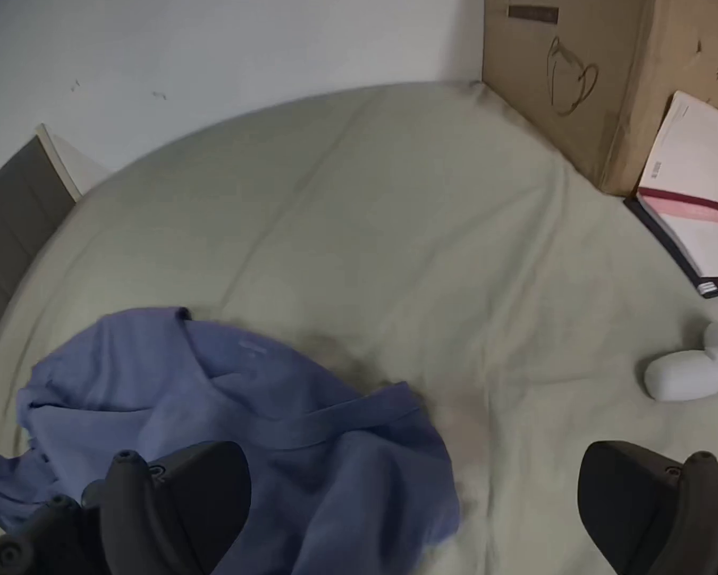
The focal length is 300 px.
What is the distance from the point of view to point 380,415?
15.7 cm

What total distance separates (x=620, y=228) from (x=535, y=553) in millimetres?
309

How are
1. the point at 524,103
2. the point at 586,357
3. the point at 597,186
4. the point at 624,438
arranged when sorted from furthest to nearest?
the point at 524,103 → the point at 597,186 → the point at 586,357 → the point at 624,438

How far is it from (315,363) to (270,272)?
0.116m

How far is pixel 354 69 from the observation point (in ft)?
2.197

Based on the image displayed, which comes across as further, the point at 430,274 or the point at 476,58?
the point at 476,58

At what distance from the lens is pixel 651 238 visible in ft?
0.711

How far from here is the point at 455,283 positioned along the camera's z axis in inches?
8.71

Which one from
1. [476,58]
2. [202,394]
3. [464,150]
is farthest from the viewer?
[476,58]

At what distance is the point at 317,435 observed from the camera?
6.14 inches

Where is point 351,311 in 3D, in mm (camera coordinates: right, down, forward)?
(-6, 18, 222)

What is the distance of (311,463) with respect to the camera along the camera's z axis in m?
0.151

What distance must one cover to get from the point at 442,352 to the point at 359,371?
56mm

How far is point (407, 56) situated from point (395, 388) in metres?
0.817

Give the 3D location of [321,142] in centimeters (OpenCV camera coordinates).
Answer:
(-6.6, -23.0, 45.0)

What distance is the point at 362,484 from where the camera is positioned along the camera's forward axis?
0.406ft

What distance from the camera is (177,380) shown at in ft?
0.653

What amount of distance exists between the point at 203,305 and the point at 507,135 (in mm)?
465

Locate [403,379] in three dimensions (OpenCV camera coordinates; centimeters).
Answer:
(2.7, 5.7, 18.0)

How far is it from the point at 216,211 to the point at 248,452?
31.1cm

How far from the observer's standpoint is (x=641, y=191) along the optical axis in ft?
0.814

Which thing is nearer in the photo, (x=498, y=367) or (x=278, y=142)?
(x=498, y=367)
